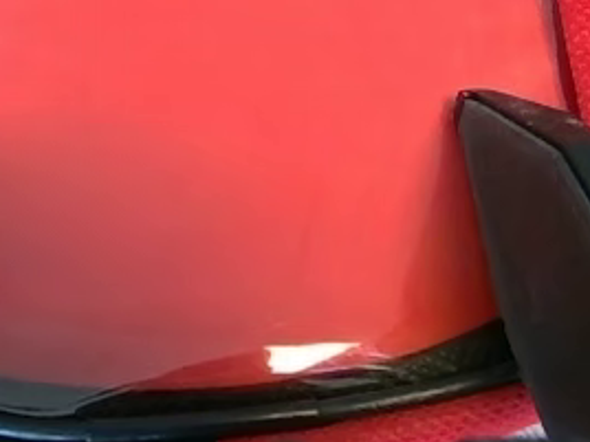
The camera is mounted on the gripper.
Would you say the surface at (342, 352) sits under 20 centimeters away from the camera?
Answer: Yes.
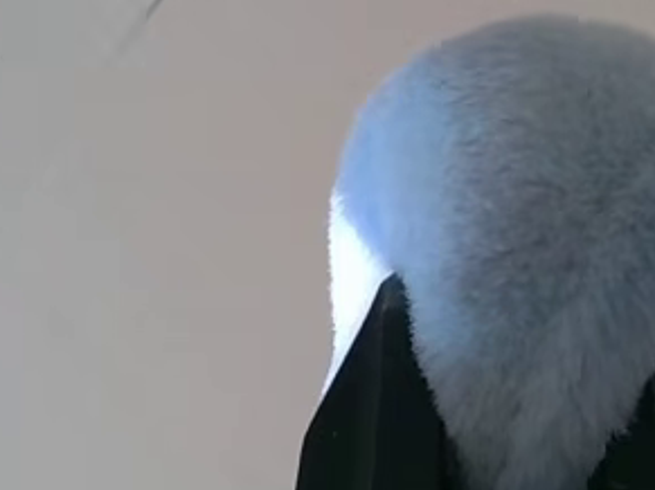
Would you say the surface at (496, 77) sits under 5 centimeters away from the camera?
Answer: No.
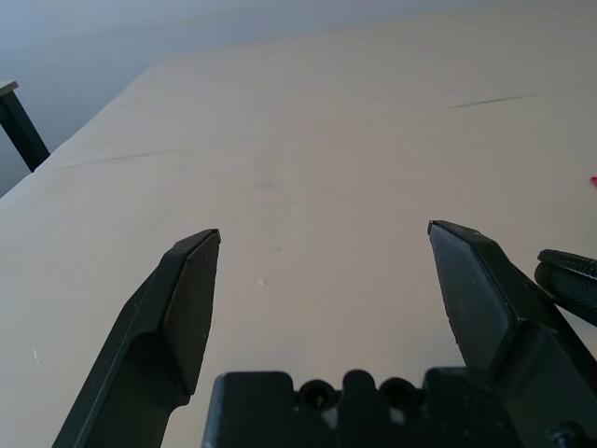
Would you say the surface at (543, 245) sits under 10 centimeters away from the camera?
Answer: No.
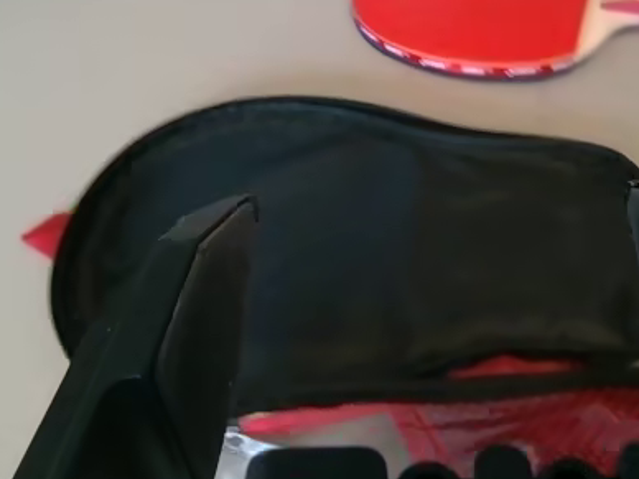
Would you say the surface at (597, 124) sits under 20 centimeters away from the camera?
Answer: No.
